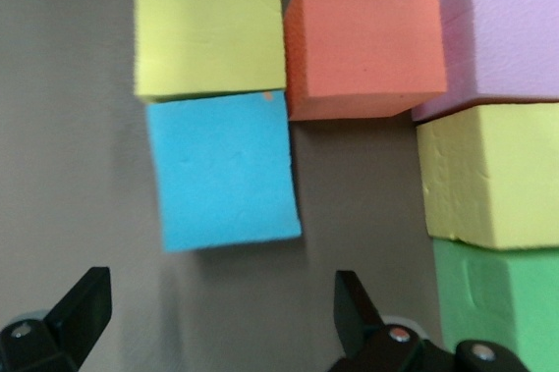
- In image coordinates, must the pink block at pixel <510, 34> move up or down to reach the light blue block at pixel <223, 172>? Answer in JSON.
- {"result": "down"}
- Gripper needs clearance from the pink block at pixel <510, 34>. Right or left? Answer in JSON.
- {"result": "left"}
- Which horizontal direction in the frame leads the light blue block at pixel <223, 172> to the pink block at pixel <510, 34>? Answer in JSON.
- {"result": "right"}
